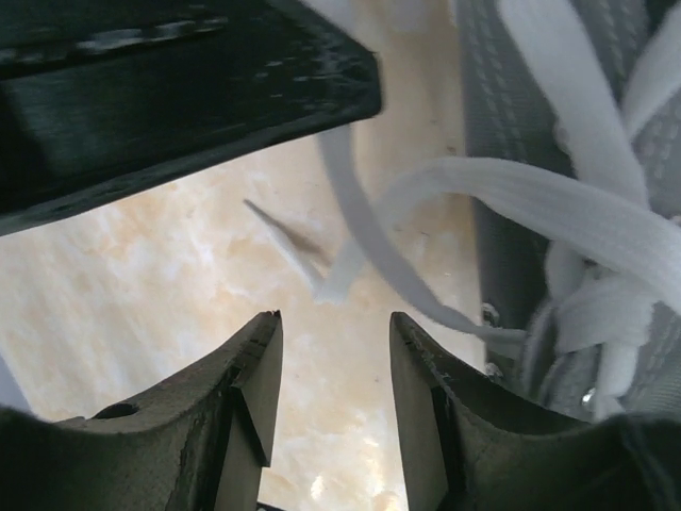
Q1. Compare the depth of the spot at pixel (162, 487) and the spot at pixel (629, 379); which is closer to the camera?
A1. spot at pixel (162, 487)

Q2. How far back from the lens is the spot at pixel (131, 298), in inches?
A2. 11.8

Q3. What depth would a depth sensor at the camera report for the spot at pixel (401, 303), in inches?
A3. 7.2

